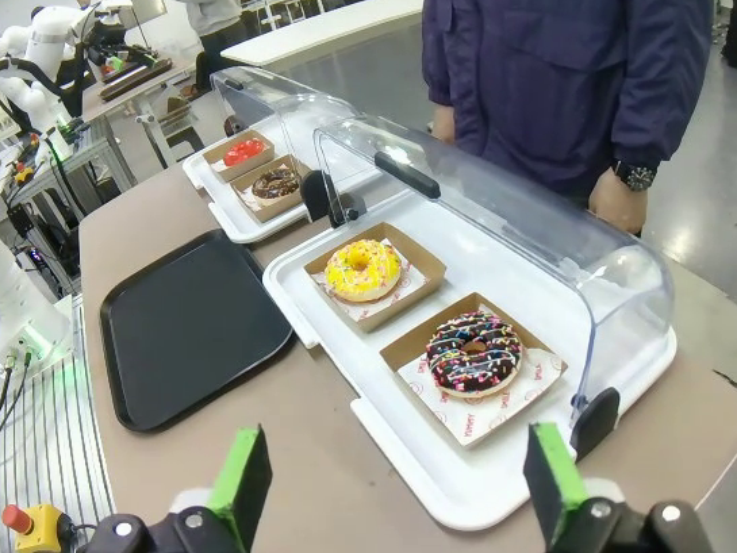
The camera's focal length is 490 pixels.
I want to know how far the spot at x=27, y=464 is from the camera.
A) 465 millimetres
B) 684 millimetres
B)
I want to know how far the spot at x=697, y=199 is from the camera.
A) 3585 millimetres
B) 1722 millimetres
B)
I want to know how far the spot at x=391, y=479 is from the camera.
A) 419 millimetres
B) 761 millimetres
A)
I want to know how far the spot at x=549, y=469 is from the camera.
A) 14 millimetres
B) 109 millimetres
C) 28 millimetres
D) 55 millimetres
B)
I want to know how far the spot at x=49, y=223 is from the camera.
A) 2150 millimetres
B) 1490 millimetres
A)
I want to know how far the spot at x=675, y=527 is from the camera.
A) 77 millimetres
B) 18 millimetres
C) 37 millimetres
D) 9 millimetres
A)
